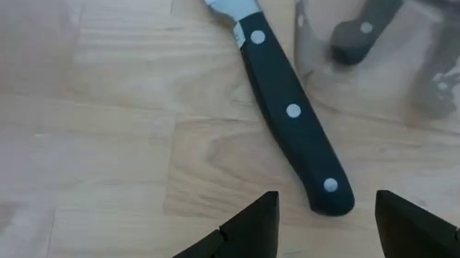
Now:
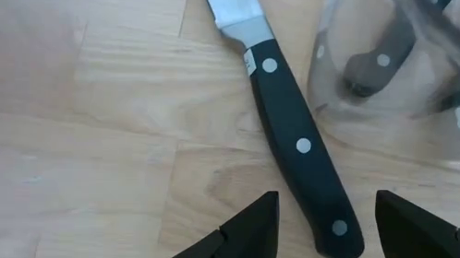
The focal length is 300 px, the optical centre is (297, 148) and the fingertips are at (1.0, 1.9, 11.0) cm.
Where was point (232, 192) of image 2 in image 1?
[229, 160]
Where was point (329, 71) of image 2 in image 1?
[312, 39]
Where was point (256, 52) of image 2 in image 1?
[244, 25]
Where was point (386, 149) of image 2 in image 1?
[373, 113]
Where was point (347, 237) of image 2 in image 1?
[338, 193]
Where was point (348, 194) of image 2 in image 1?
[339, 157]
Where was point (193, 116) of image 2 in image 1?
[189, 90]
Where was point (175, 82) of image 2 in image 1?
[170, 59]
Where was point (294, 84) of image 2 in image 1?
[282, 54]
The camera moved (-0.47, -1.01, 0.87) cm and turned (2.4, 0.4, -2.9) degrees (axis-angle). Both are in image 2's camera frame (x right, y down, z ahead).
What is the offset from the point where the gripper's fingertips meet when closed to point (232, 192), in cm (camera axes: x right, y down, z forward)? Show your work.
Same point in image 1: (229, 160)
Lens distortion: small
With the camera's turn undone = (229, 160) rotated by (-2.4, -0.4, 2.9) degrees = (226, 169)
Shift in y = 169 - 192 = -23 px
Pixels from centre = 169 - 148 = 21 px
Depth = (focal length * move down - pixels from centre * move ahead) / shift = (300 * (-1.01) - 21 * 0.87) / (-23) = (-303 - 18.27) / (-23) = -321.27 / (-23) = 14.0 cm
Right of the camera = (x - centre x) * depth / focal length = (232 - 297) * 14.0 / 300 = -3.0 cm
Down from the camera = (y - centre y) * depth / focal length = (192 - 148) * 14.0 / 300 = 2.1 cm
From the fingertips = (right, down, depth) - fingertips = (-3.0, 2.1, 14.0) - (1.0, 1.9, 11.0) = (-4.0, 0.2, 3.0) cm
Would the fingertips close on that exact spot? no
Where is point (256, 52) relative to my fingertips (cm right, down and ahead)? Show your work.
Same point in image 1: (244, 25)
Lens distortion: small, but the point shifts too little to triangulate reliably
Estimated depth ≈ 13.4 cm
Right of the camera = (x - centre x) * depth / focal length = (256 - 297) * 13.4 / 300 = -1.8 cm
Down from the camera = (y - centre y) * depth / focal length = (52 - 148) * 13.4 / 300 = -4.3 cm
From the fingertips = (right, down, depth) - fingertips = (-1.8, -4.3, 13.4) - (1.0, 1.9, 11.0) = (-2.8, -6.2, 2.4) cm
Would the fingertips close on that exact spot? no
